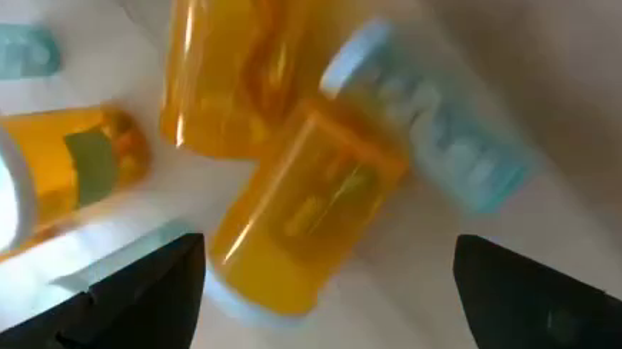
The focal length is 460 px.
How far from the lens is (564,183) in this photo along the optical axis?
144mm

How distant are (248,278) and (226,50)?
69mm

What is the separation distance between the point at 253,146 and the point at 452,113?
65 millimetres

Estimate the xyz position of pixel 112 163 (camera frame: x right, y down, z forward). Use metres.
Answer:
(-0.074, -0.004, 0.171)

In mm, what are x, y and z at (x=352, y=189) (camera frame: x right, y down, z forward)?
(12, 4, 133)

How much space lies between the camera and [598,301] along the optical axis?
73 millimetres

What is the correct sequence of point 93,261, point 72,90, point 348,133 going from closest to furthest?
1. point 348,133
2. point 72,90
3. point 93,261

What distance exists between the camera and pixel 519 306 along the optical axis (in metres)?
0.083

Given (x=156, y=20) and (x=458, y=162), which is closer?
(x=458, y=162)

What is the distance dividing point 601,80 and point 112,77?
0.583ft

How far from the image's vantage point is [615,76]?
132 mm

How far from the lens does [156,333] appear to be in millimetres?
75

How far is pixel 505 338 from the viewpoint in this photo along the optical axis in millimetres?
87

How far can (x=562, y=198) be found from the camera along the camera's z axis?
14.5 centimetres

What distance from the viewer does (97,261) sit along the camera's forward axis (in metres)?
0.226

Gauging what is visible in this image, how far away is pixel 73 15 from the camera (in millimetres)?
191

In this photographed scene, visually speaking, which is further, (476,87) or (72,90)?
(72,90)

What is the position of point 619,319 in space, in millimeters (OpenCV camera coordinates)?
(44, 21, 67)

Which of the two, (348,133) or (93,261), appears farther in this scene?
(93,261)

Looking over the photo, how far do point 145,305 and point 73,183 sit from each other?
9.9cm

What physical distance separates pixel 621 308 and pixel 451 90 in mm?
89

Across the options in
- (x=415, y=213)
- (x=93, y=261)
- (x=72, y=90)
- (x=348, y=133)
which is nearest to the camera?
(x=348, y=133)

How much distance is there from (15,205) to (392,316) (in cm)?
13.5
